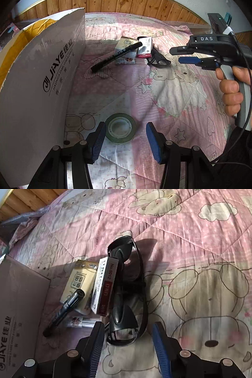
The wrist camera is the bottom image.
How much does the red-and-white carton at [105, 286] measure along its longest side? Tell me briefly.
From one end to the other, the red-and-white carton at [105, 286] is roughly 6.8 centimeters.
